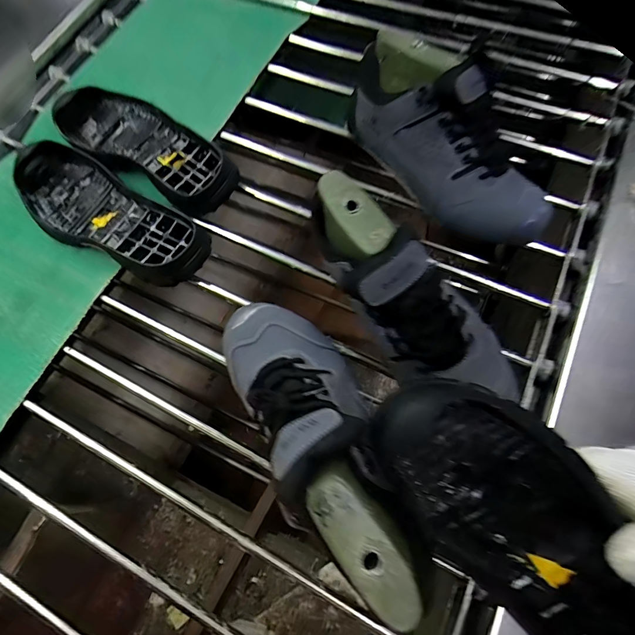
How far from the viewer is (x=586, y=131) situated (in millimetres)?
500

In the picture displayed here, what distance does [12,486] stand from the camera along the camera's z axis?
1.262ft

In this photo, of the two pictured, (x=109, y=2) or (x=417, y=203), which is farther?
(x=109, y=2)

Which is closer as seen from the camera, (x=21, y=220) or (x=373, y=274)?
(x=373, y=274)

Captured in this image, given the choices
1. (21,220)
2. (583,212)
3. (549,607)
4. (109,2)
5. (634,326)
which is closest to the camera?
(549,607)

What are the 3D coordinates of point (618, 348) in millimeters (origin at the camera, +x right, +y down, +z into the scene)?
(290, 30, 354)

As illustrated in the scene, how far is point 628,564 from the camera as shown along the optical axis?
209mm

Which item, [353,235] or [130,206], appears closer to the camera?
[353,235]

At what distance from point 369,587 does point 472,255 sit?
2.297 feet

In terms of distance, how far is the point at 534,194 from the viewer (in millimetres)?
402

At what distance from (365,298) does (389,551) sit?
0.177 meters

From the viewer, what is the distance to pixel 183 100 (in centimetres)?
57.2

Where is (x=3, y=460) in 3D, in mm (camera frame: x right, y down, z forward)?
(-525, 240, 614)

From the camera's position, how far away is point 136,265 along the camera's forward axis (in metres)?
0.430

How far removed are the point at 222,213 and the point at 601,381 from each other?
2.480ft

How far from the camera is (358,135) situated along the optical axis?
18.00 inches

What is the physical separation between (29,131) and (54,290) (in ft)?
0.949

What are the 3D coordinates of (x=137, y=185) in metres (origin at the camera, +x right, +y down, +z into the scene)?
(-0.254, -0.185, 0.518)

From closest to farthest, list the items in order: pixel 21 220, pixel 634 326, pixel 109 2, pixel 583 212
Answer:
pixel 634 326 < pixel 583 212 < pixel 21 220 < pixel 109 2

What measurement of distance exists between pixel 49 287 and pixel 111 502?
0.330 m

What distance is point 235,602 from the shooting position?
0.528 meters

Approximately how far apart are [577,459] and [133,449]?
0.642 meters

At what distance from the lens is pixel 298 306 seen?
2.717ft
